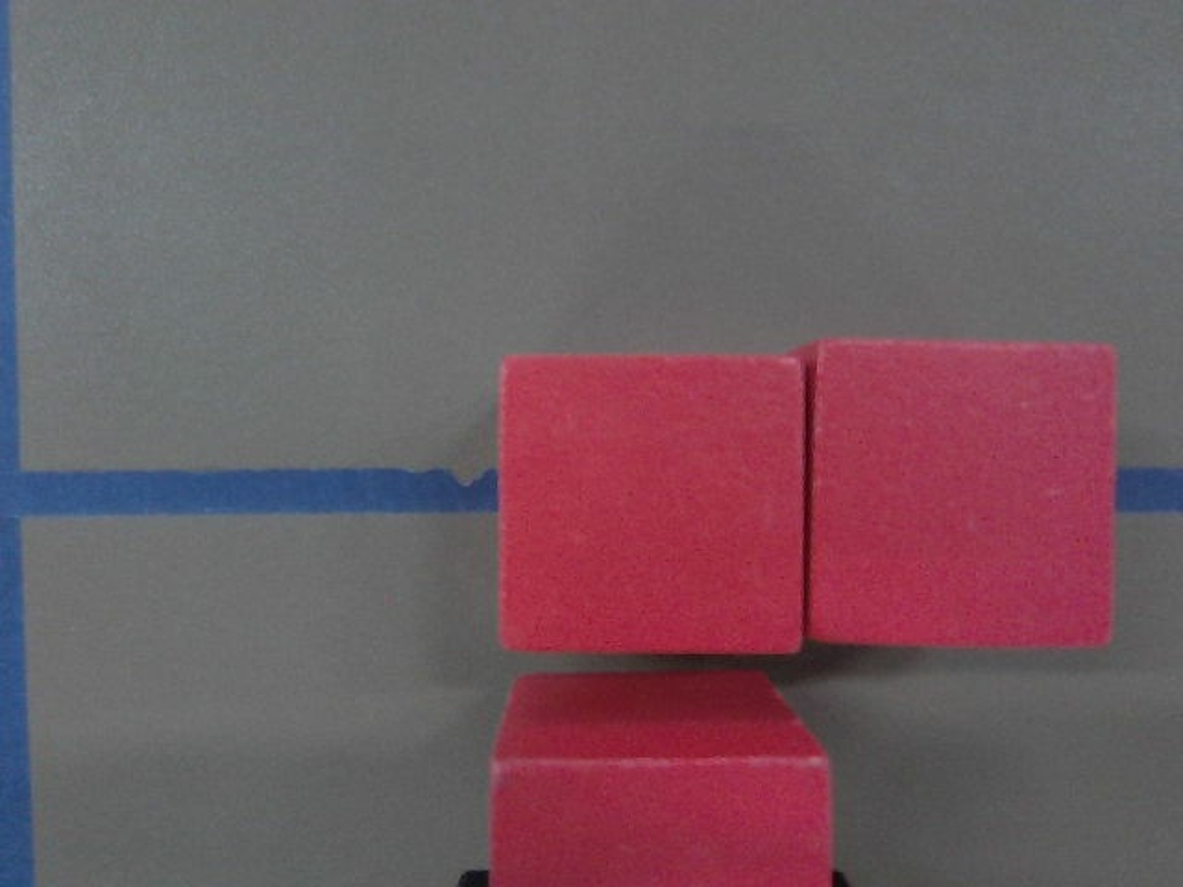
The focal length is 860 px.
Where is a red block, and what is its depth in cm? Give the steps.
Pixel: (638, 780)
Opposite edges: (492, 778), (827, 778)
Span in the image = 827 - 492 = 335 px
True span ≈ 5.1 cm
Distance = focal length × true span / span in the image = 860 × 5.1 / 335 = 13.1 cm
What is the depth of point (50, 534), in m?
0.191
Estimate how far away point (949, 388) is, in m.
0.144
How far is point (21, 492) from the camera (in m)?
0.191
